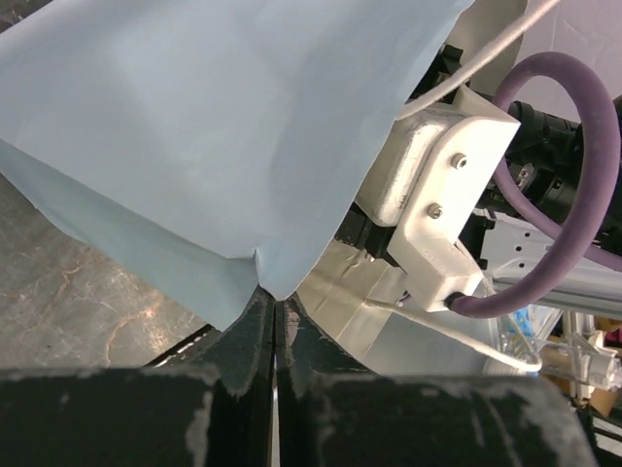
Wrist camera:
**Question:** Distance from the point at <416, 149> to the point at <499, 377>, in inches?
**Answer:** approximately 4.7 inches

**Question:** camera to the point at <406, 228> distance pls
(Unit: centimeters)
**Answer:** approximately 15.6 centimeters

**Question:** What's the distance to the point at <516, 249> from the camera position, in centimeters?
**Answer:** approximately 49.7 centimeters

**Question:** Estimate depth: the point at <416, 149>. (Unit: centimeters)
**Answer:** approximately 14.5 centimeters

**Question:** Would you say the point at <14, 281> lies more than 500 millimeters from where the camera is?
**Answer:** nope

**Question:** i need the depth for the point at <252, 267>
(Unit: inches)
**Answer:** approximately 5.6 inches

